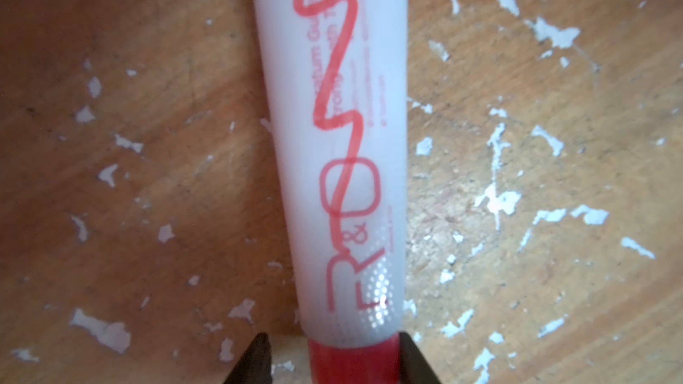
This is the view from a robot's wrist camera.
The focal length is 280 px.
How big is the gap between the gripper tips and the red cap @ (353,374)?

0.016 m.

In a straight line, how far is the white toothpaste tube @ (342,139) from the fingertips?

0.068 m.

